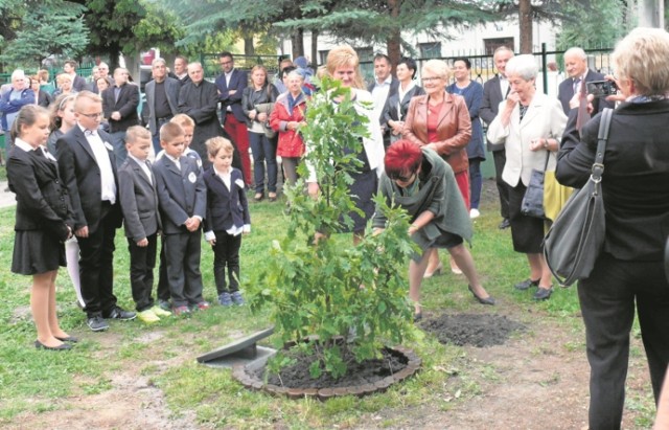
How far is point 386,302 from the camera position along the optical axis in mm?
5254

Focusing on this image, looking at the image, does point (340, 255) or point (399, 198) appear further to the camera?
point (399, 198)

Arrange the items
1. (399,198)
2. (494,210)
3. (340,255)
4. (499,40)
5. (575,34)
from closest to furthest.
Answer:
(340,255), (399,198), (494,210), (575,34), (499,40)

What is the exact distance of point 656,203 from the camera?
3846 millimetres

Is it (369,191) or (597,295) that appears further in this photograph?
(369,191)

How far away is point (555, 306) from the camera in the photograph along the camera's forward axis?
22.9 feet

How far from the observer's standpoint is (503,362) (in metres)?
5.82

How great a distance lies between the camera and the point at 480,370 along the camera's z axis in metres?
5.65

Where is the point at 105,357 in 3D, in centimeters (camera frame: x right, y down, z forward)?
(-170, 105, 643)

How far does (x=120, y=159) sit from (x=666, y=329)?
11010 millimetres

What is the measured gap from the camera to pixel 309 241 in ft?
17.3

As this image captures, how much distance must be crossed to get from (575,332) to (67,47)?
2140cm

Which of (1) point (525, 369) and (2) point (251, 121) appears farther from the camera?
(2) point (251, 121)

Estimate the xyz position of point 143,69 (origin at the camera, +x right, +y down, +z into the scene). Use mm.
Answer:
(-4603, -3506, 20969)

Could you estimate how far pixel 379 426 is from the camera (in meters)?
4.85

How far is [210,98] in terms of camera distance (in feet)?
43.0

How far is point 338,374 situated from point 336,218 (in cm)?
95

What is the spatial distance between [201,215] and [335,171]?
7.61 ft

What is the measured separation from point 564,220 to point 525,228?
330cm

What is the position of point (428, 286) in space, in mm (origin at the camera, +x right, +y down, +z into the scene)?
(852, 648, 7918)

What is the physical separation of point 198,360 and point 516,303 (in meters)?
2.74

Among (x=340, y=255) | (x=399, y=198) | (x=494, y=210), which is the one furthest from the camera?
(x=494, y=210)

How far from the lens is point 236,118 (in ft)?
45.0
